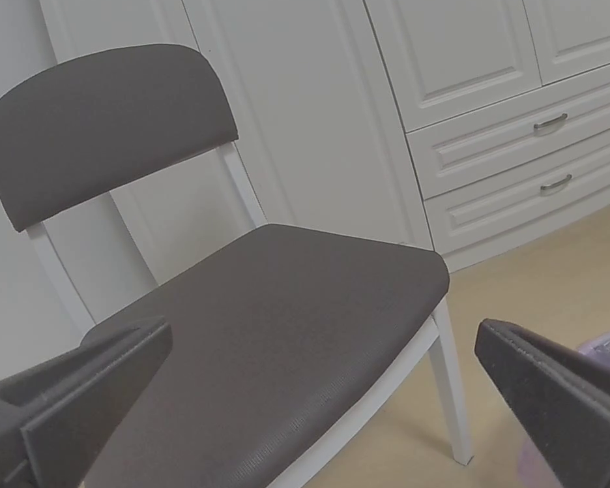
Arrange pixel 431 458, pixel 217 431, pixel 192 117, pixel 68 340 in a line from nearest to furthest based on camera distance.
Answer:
pixel 217 431 → pixel 192 117 → pixel 431 458 → pixel 68 340

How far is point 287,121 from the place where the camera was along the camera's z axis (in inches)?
29.73

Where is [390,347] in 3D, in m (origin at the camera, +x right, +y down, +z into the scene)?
(0.069, 0.087, 0.279)

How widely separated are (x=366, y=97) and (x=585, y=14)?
0.663 m

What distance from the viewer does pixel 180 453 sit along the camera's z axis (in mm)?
237

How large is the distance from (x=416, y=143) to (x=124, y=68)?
646 mm

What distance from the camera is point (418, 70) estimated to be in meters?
0.686

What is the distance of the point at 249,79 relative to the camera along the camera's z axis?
71.0cm

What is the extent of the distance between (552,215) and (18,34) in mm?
1789

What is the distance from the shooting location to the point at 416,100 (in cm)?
72.0

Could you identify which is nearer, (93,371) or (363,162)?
(93,371)

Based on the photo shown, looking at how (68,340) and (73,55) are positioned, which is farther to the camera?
(68,340)

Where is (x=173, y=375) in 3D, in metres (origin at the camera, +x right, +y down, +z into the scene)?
(-0.126, 0.131, 0.321)

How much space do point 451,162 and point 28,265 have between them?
114.2 centimetres

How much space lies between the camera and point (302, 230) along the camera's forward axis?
1.708 ft

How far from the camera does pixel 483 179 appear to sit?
80.8cm

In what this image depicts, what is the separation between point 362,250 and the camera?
16.07 inches

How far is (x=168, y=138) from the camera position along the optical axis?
48.9 centimetres

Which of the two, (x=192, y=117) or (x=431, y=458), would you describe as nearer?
(x=192, y=117)

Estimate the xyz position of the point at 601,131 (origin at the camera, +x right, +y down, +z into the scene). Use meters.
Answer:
(0.850, -0.270, 0.721)

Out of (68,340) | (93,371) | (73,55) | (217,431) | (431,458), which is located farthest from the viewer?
(68,340)

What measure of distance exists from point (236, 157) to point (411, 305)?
412 mm

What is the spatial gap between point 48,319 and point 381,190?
3.115 feet
